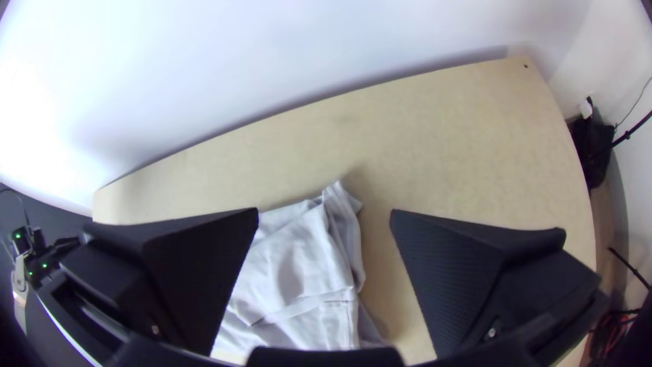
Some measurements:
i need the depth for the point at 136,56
Around 7.9in.

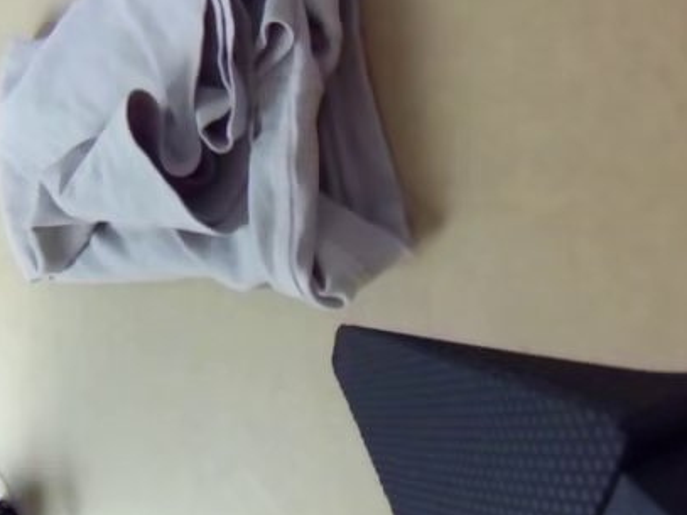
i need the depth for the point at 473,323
Around 9.9in.

